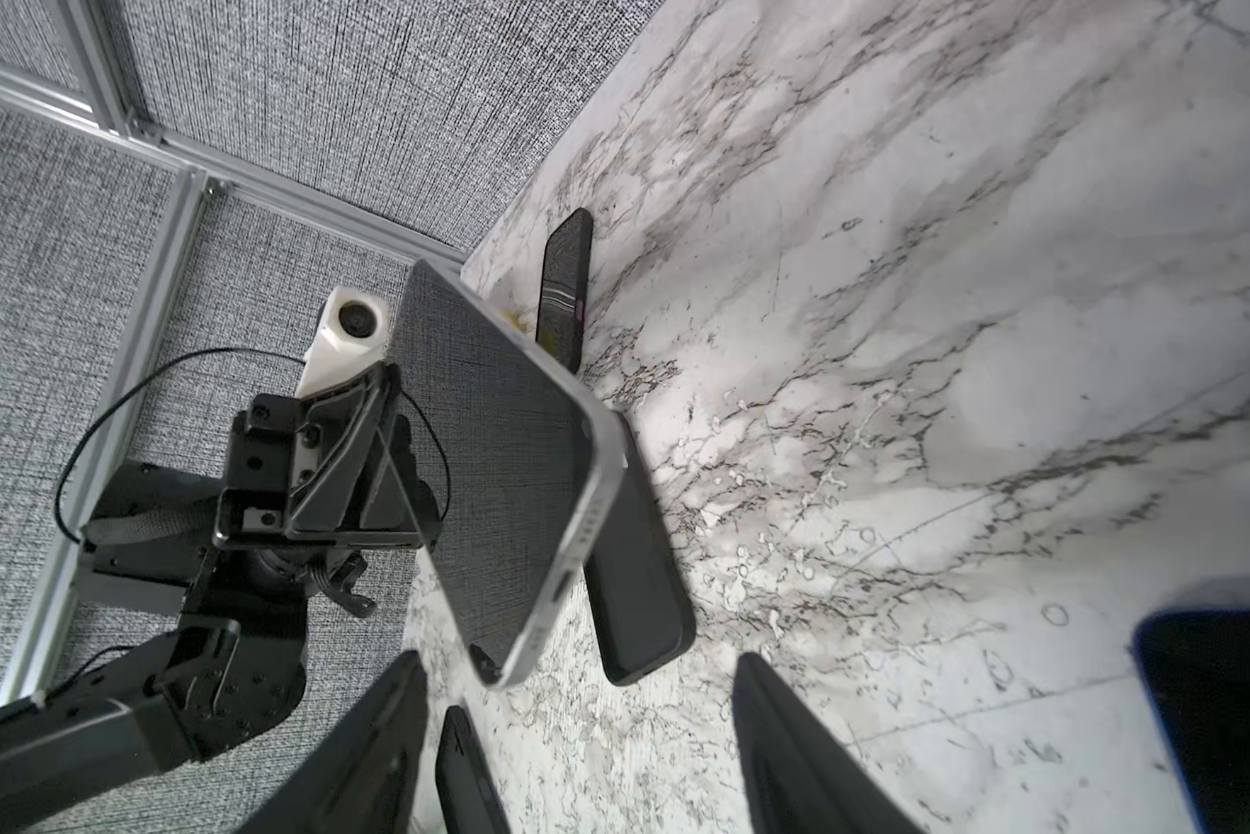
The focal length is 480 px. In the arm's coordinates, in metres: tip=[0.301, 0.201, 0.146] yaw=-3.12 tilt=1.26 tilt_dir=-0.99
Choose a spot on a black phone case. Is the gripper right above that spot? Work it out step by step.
Black phone case: at (637, 567)
Spot straight below the gripper: (921, 673)
Offset right in the image ≈ -0.138 m
Offset up in the image ≈ 0.052 m
Image right, in the arm's axes = (cos(yaw), sin(yaw)) = (cos(-3.12), sin(-3.12)) = (-1.000, -0.022)
Image up, in the arm's axes = (-sin(yaw), cos(yaw)) = (0.022, -1.000)
Move = offset right × image right + offset up × image up = -0.138 × (-1.000, -0.022) + 0.052 × (0.022, -1.000) = (0.139, -0.049) m
Goal = tip + move = (0.301, 0.201) + (0.139, -0.049) = (0.440, 0.152) m
Length of the move = √(0.139² + (-0.049)²) = 0.147 m
Lined up (within 0.02 m)? 0.147 ≥ 0.02, so no
